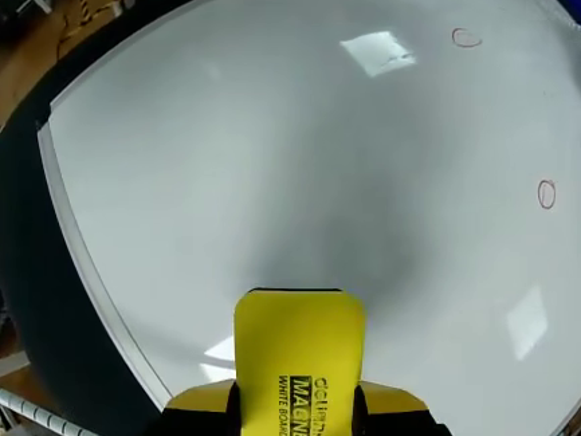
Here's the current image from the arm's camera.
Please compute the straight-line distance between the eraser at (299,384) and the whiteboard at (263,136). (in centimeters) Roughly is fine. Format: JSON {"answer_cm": 14}
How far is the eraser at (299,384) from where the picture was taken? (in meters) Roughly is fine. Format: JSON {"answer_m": 0.09}
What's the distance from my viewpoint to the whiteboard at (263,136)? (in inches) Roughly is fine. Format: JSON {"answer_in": 7}
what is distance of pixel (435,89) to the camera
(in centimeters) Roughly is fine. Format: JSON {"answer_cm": 18}
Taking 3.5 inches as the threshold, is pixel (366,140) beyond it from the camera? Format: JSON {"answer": true}
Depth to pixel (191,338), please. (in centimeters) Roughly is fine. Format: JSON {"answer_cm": 16}
